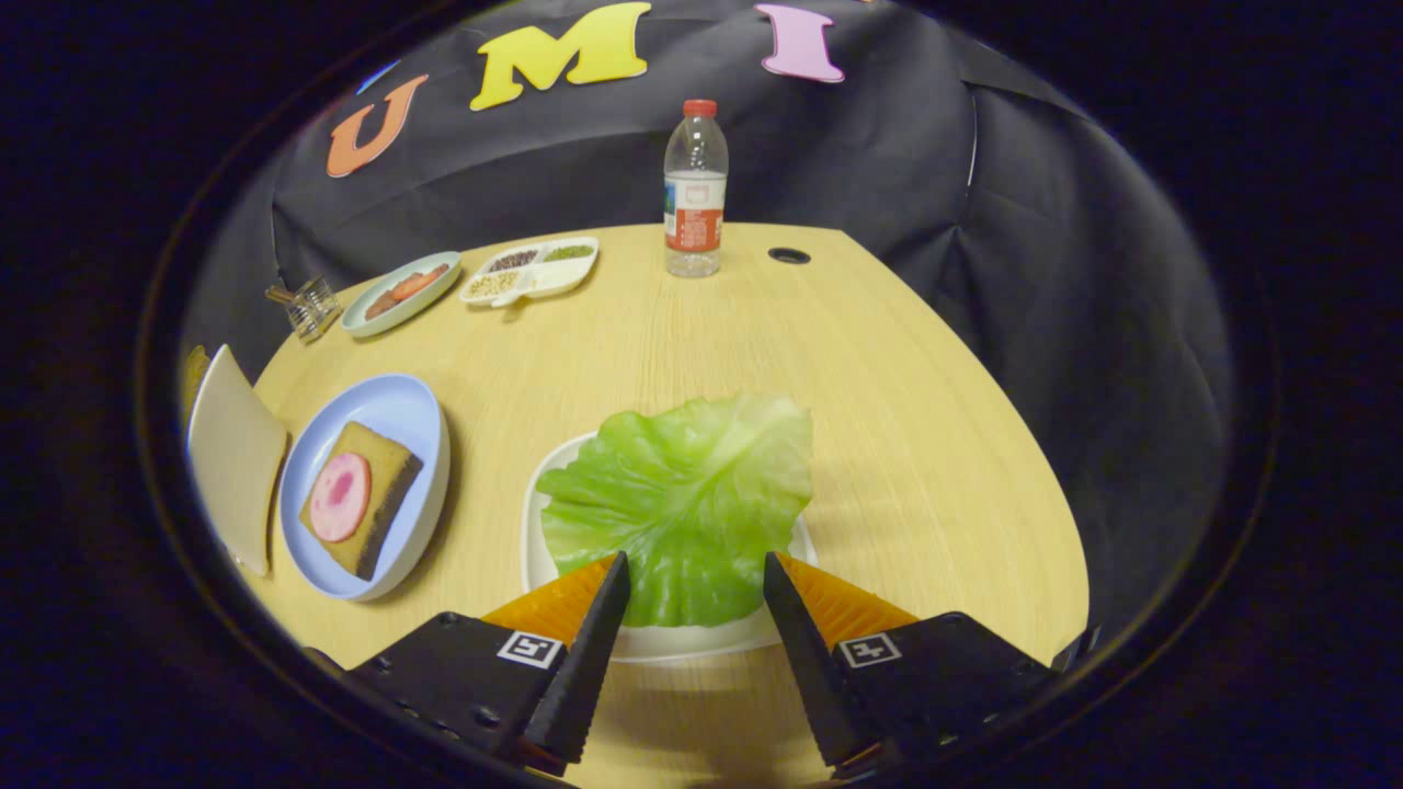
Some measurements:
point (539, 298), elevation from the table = 0cm
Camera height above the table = 18cm
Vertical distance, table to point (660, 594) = 2cm
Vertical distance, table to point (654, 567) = 2cm
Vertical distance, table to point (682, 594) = 2cm
